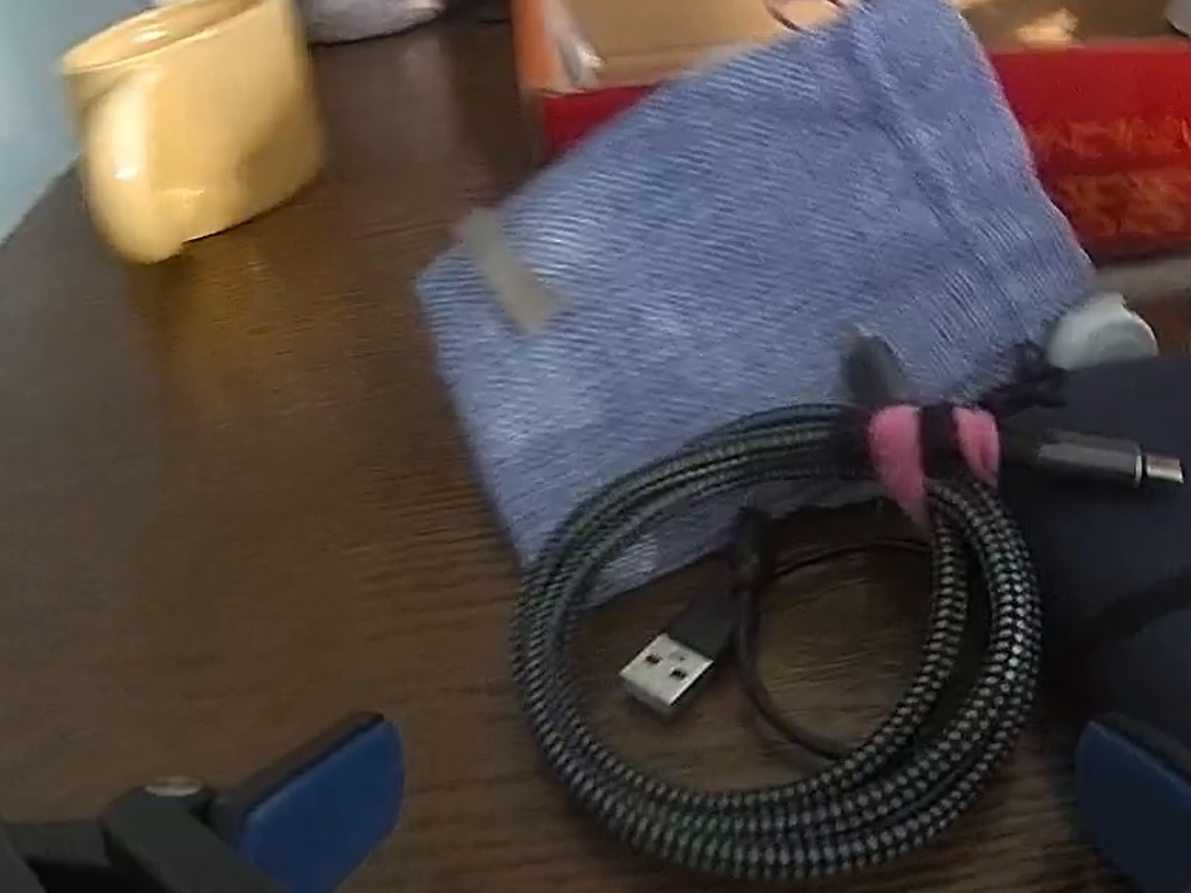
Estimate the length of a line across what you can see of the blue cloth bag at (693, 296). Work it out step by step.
Real span ≈ 14.1 cm
Edges: (456, 407), (1026, 143)
Span in the image = √((1026 - 456)² + (407 - 143)²) = 628 px
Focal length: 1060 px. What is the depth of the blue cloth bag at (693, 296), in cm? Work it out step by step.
Depth = focal length × real span / span in the image = 1060 × 14.1 / 628 = 23.8 cm
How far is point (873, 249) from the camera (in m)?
0.227
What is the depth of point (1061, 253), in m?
0.231
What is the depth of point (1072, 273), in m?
0.230
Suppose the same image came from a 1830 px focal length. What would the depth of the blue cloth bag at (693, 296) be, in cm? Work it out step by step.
Depth = focal length × real span / span in the image = 1830 × 14.1 / 628 = 41.1 cm
